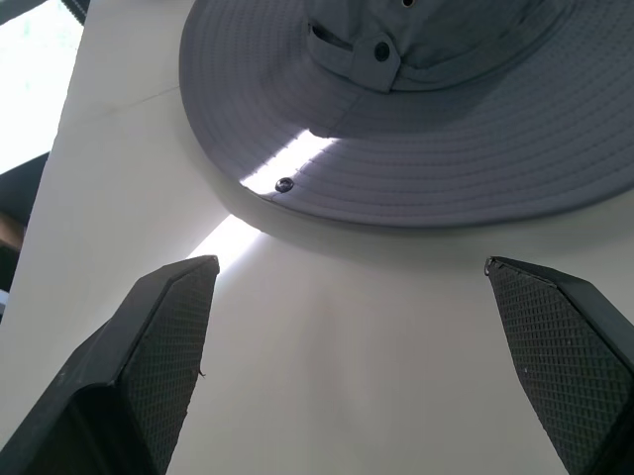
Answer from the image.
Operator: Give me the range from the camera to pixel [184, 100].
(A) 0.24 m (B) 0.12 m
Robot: A
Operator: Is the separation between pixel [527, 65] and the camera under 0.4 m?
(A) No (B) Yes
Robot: B
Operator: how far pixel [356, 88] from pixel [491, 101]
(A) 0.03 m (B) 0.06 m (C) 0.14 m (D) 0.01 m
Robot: B
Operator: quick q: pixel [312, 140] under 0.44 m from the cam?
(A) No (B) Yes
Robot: B
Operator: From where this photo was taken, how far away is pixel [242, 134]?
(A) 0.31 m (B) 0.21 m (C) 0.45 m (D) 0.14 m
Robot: B
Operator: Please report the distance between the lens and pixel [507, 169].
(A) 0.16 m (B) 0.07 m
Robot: A
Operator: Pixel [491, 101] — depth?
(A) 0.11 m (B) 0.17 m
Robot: B
